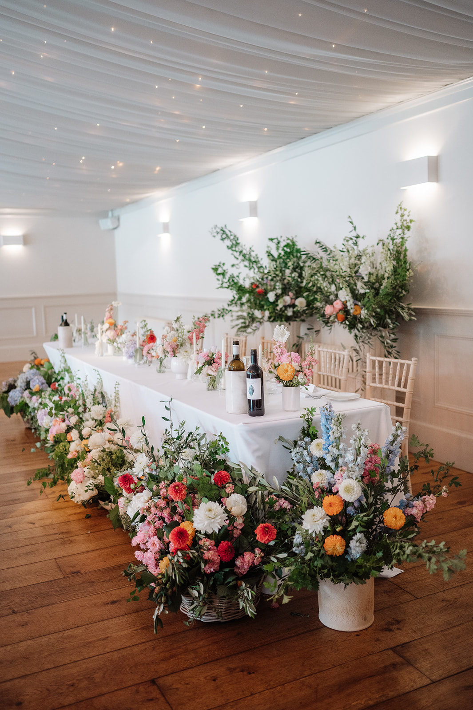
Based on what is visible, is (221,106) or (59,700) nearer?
(59,700)

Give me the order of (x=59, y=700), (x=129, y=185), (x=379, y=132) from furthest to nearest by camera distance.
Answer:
(x=129, y=185) → (x=379, y=132) → (x=59, y=700)

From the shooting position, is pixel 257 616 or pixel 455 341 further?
pixel 455 341

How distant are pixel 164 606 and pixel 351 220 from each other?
12.6 feet

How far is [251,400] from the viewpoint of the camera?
106 inches

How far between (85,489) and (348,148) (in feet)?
12.1

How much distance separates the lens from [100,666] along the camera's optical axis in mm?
2209

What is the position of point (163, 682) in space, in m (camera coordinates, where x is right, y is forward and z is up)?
(-0.27, 2.11, -1.19)

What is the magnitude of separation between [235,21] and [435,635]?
3.00 metres

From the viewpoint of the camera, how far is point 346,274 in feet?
14.7

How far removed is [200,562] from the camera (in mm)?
2322

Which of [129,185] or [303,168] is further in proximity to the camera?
[129,185]

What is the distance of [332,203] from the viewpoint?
545 cm

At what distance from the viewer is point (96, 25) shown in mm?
2969

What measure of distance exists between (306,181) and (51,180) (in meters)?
3.47

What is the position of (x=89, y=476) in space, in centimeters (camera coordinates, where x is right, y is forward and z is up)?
(-92, 366, -77)

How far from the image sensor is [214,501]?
245 centimetres

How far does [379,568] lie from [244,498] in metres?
0.60

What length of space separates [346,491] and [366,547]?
0.23 m

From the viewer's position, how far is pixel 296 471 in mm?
2488

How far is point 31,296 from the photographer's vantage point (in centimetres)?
1049

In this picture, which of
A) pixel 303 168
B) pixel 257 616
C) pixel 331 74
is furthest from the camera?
pixel 303 168

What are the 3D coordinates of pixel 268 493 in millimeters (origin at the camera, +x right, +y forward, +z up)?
(146, 2611, -625)
